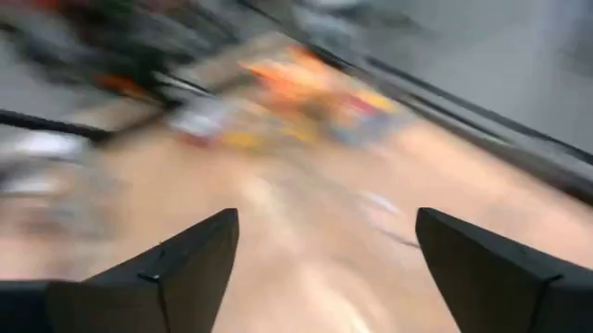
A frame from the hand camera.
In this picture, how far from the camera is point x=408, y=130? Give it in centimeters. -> 45.6
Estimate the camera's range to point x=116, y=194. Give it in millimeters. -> 480
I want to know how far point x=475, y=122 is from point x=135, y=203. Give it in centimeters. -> 51.9
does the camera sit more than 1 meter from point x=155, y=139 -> no
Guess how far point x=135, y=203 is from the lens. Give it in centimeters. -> 45.7
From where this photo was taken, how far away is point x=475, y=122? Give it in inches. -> 16.7
